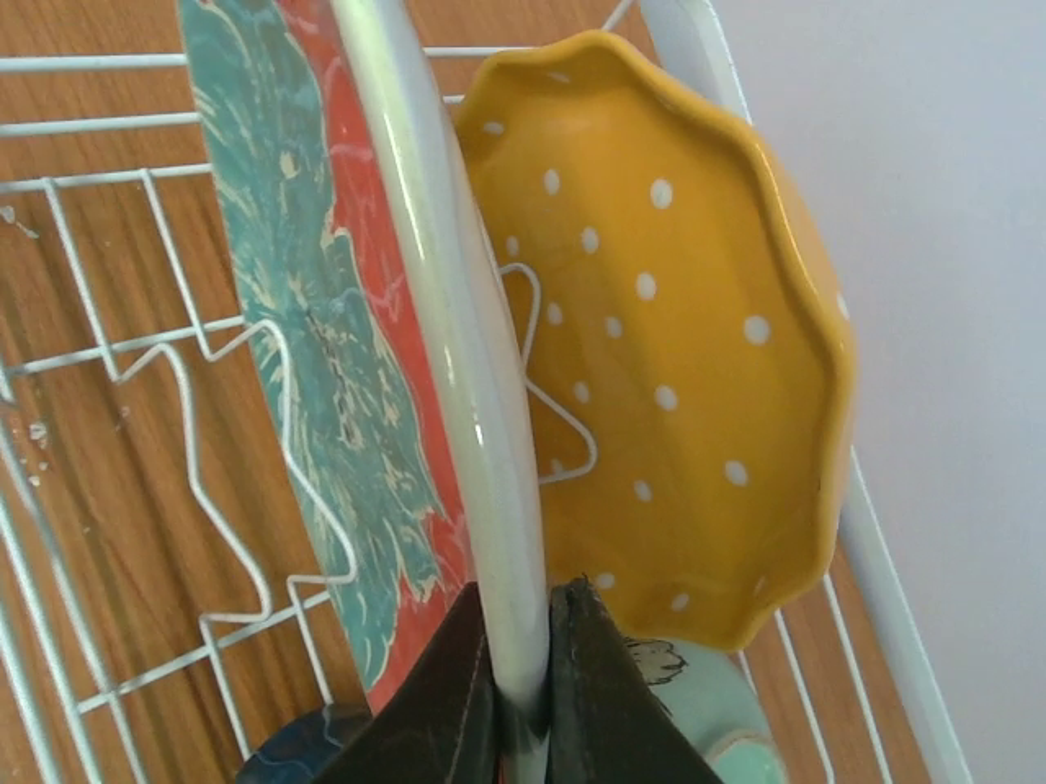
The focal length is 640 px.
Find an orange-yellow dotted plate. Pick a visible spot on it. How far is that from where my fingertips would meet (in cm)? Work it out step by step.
Where the fingertips would meet: pixel (532, 606), depth ≈ 9.6 cm
Orange-yellow dotted plate: pixel (695, 342), depth ≈ 18.3 cm
Ahead = object depth - fingertip depth = 18.3 - 9.6 = 8.7 cm
Right of the fingertips ≈ 4.8 cm
Down from the fingertips ≈ -4.6 cm
Total distance = √(ahead² + right² + down²) = √(8.7² + 4.8² + (-4.6)²) = 10.9 cm
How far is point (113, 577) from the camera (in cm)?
22.8
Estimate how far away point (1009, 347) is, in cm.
31.9
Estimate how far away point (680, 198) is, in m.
0.172
